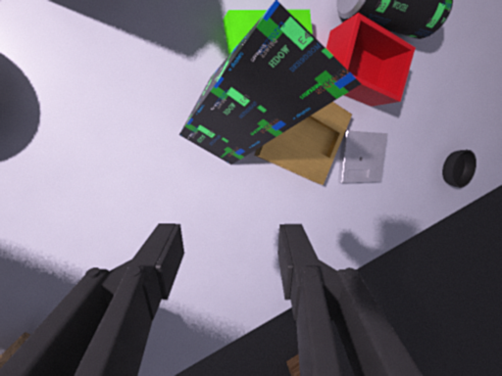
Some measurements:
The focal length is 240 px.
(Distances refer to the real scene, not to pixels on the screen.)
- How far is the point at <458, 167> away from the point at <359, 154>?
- about 23.7 centimeters
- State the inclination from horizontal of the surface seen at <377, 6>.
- about 50 deg
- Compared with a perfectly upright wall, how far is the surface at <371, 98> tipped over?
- about 0 deg
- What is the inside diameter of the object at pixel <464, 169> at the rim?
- about 6.0 centimeters
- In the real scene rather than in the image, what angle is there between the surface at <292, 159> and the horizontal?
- about 0 deg
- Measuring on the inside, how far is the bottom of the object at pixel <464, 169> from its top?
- about 1.4 centimeters
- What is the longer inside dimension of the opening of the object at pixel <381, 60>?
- about 8.3 centimeters
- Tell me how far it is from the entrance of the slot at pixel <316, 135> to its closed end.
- about 0.9 centimeters
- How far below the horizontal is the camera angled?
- about 66 deg
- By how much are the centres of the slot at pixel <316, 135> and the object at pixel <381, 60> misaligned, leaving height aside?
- about 10.2 centimeters
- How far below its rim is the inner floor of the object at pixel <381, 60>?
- about 4.0 centimeters
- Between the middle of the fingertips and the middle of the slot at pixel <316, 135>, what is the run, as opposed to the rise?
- about 16.2 centimeters
